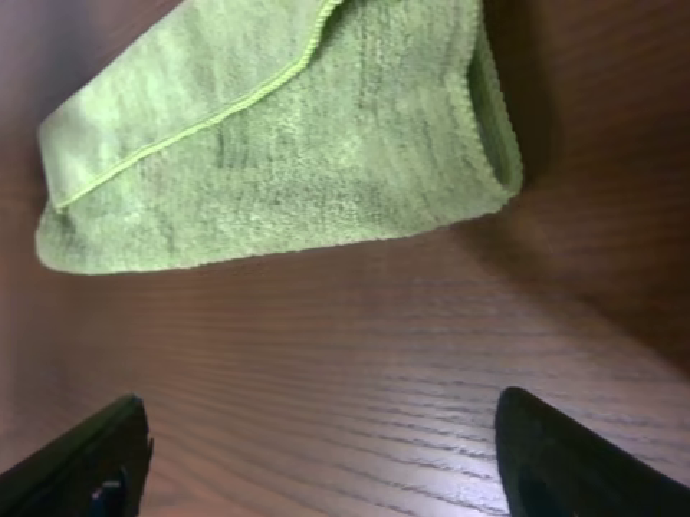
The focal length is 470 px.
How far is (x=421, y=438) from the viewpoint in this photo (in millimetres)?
153

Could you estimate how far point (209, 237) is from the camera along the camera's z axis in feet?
0.64

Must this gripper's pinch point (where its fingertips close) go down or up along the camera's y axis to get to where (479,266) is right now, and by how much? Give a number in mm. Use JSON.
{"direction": "up", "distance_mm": 32}

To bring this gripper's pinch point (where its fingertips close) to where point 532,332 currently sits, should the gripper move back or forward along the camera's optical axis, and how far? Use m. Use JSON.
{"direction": "forward", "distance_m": 0.040}

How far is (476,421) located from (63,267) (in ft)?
0.84

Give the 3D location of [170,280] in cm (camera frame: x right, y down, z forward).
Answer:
(-9.1, 1.2, 23.8)

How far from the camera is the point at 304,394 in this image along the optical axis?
182mm

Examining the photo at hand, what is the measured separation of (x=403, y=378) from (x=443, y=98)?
0.293 ft

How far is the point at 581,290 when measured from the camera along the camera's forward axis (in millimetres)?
127

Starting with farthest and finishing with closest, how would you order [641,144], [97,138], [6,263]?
[6,263] → [97,138] → [641,144]

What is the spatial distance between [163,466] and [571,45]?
0.25 meters

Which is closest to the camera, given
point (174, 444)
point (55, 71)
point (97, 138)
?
point (174, 444)

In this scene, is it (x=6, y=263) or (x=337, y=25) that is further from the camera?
(x=6, y=263)

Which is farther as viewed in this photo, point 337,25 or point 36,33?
point 36,33

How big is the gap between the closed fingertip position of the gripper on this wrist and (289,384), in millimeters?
95

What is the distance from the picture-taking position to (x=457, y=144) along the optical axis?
11.8 cm

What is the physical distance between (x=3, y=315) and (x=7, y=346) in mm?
29

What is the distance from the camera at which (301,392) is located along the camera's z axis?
183mm

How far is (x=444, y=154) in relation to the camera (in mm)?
120

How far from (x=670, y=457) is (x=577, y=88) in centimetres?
9.5

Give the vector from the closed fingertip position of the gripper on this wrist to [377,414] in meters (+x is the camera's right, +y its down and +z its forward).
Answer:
(0.018, 0.020, 0.068)

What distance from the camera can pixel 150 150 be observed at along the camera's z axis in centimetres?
22.7

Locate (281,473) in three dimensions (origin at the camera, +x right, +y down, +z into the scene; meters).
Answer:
(-0.026, 0.088, 0.188)

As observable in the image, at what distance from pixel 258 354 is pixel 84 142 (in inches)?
6.91

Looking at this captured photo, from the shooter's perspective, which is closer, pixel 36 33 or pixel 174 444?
pixel 174 444

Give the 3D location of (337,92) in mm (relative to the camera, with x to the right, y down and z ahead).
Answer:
(-3, -53, 150)

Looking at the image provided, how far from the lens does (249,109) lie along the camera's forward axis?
18.5cm
